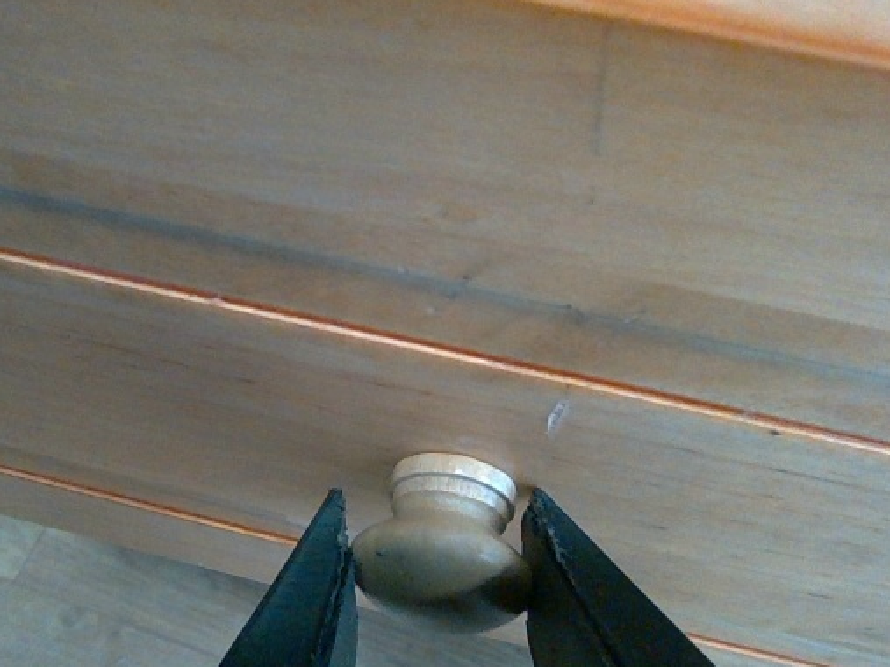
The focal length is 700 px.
Looking through the camera, the small round pale knob at 443,543 is about 8.4 centimeters away.
The small round pale knob at 443,543 measures 1.8 centimeters across.
